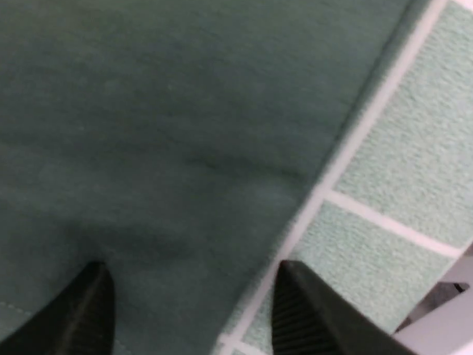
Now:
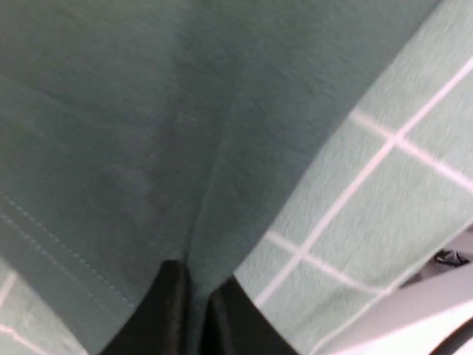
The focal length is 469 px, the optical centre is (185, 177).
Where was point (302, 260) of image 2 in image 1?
[236, 348]
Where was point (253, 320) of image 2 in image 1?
on the gripper
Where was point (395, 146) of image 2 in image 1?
[323, 200]
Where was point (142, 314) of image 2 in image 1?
on the gripper
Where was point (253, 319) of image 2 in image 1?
on the gripper
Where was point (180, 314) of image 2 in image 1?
on the gripper
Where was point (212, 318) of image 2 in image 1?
on the gripper
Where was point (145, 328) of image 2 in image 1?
on the gripper
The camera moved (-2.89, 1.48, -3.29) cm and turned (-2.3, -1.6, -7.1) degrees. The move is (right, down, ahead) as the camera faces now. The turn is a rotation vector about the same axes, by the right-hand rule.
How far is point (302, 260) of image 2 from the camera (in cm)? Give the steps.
Same point in image 1: (236, 348)
Lens distortion: small
Corrected for the turn = (236, 348) rotated by (2.3, 1.6, 7.1) degrees = (228, 333)
Parallax in x = 228 - 302 = -74 px
Pixels from centre = 228 - 185 = 43 px
Depth = (focal length · move right - pixels from centre · move ahead) / parallax = (469 · (-2.89) - 43 · (-3.29)) / (-74) = (-1355.41 - (-141.47)) / (-74) = -1213.94 / (-74) = 16.4 cm
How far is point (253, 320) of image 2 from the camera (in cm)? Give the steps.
Same point in image 1: it moves with the camera, so can't triangulate
Depth by eye ≈ 8.6 cm
